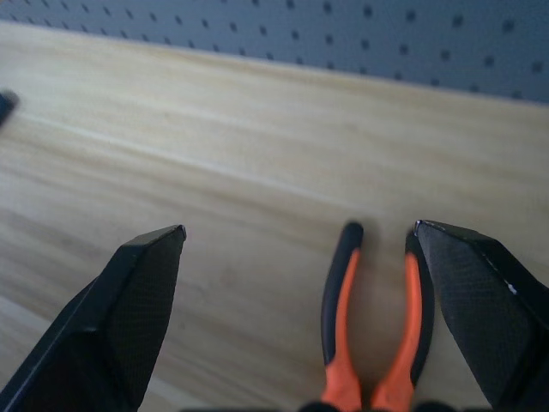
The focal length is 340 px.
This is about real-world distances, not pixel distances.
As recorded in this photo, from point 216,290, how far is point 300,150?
0.336ft

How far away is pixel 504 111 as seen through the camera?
20.6 cm

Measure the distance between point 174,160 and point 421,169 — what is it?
0.163 meters

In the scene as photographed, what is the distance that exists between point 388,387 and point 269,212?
11.1cm

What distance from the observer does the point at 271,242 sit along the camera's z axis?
201 millimetres

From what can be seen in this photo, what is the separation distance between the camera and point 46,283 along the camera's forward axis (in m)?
0.224

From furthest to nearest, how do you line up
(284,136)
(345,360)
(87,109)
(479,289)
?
(87,109), (284,136), (345,360), (479,289)

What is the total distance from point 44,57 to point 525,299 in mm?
394

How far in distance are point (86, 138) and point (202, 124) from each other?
9.6cm

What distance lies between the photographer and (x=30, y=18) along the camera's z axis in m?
0.333

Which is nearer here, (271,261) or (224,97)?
(271,261)

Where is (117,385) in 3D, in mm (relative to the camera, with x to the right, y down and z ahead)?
(-30, 36, 66)

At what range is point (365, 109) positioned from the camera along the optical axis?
22.3cm

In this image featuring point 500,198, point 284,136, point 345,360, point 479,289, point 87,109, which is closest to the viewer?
point 479,289

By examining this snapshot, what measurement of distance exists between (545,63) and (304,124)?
0.456ft

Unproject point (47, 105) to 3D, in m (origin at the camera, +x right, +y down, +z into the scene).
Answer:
(-0.190, -0.086, 0.287)

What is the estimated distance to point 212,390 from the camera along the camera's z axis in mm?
182

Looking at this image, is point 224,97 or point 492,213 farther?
point 224,97

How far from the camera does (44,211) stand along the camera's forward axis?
0.803 ft

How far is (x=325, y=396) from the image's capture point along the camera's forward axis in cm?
15.3

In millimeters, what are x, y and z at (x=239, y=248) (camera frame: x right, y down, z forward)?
(-18, 26, 204)

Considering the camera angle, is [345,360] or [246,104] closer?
[345,360]

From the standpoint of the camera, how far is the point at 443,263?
90mm
